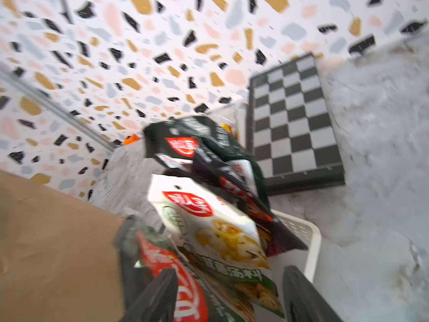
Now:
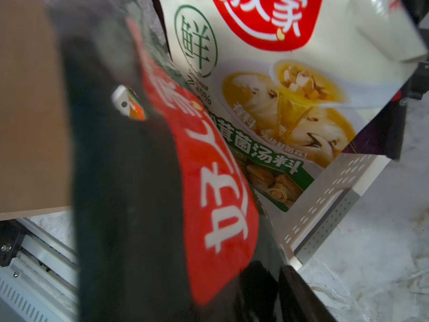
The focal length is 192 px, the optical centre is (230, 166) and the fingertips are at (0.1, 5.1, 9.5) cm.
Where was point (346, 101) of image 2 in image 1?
[245, 231]
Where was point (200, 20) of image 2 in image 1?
[173, 210]
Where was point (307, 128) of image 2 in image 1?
[243, 248]
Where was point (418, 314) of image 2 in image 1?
out of view
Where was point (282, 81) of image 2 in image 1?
[217, 228]
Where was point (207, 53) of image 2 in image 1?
[181, 223]
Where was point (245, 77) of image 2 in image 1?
[202, 230]
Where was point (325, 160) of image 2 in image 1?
[266, 264]
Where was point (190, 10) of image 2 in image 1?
[167, 207]
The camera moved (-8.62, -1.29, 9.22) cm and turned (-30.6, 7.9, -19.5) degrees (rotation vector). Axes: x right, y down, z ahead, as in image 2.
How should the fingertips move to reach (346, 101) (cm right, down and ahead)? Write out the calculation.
Match in image 1: (245, 231)
Lens distortion: small
With the camera's turn undone = (245, 231) rotated by (30.6, -7.9, 19.5) degrees = (214, 124)
Parallax in x = 214 - 346 = -132 px
Pixels from centre = 214 - 230 = -16 px
Depth = (focal length * move right - pixels from centre * move ahead) / parallax = (192 * (-8.62) - (-16) * 9.22) / (-132) = (-1655.04 - (-147.52)) / (-132) = -1507.52 / (-132) = 11.4 cm
Right of the camera ~ 6.9 cm
Down from the camera ~ -3.6 cm
Offset = (right, down, depth) - fingertips = (6.9, -3.6, 11.4) - (0.1, 5.1, 9.5) = (6.8, -8.7, 1.9) cm
Would closing now pinch that exact spot? no
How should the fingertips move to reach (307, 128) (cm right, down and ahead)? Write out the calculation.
Match in image 1: (243, 248)
Lens distortion: small
With the camera's turn undone = (243, 248) rotated by (30.6, -7.9, 19.5) degrees = (207, 138)
Parallax in x = 207 - 307 = -100 px
Pixels from centre = 207 - 230 = -23 px
Depth = (focal length * move right - pixels from centre * move ahead) / parallax = (192 * (-8.62) - (-23) * 9.22) / (-100) = (-1655.04 - (-212.06)) / (-100) = -1442.98 / (-100) = 14.4 cm
Right of the camera ~ 5.8 cm
Down from the camera ~ -2.7 cm
Offset = (right, down, depth) - fingertips = (5.8, -2.7, 14.4) - (0.1, 5.1, 9.5) = (5.7, -7.8, 4.9) cm
Would closing now pinch that exact spot? no
